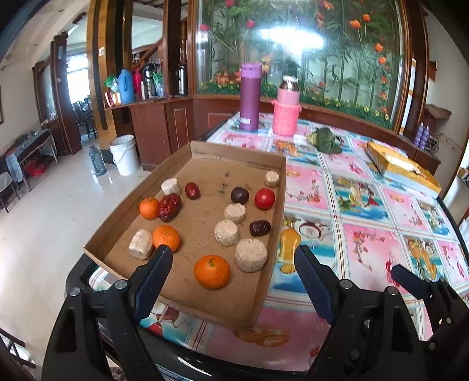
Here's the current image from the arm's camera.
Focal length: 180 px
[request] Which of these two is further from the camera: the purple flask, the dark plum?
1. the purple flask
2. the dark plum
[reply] 1
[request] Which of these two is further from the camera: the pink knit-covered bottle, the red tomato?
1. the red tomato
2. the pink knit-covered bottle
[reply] 2
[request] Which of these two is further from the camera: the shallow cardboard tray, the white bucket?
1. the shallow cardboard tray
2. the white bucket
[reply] 2
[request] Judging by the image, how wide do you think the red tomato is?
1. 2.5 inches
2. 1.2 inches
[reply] 2
